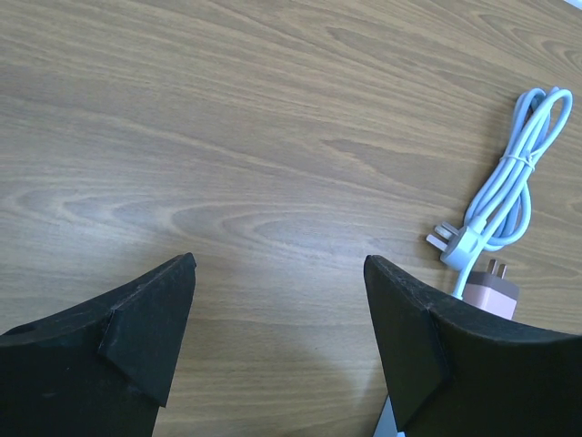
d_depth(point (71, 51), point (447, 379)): 15 cm
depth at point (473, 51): 35 cm
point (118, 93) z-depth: 23 cm
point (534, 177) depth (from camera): 36 cm
